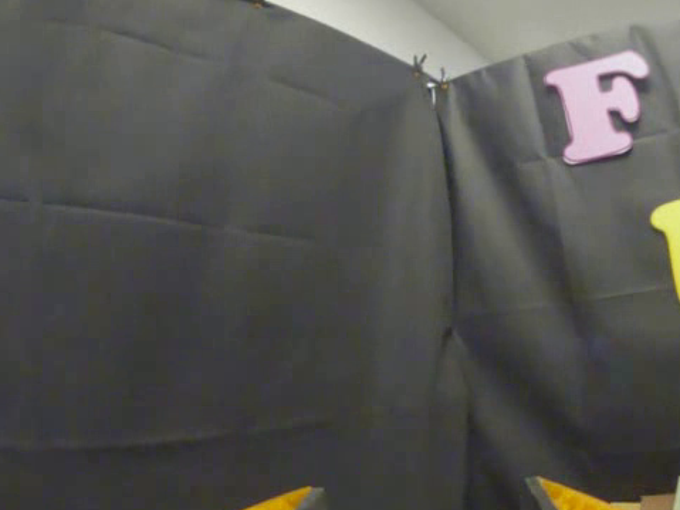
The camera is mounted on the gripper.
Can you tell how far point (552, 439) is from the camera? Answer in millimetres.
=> 885
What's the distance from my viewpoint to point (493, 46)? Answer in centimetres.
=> 257.3
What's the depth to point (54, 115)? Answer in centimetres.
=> 59.2
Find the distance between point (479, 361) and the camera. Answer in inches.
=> 40.9
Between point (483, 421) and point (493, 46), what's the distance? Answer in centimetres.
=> 265.1
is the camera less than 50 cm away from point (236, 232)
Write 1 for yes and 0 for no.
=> 0
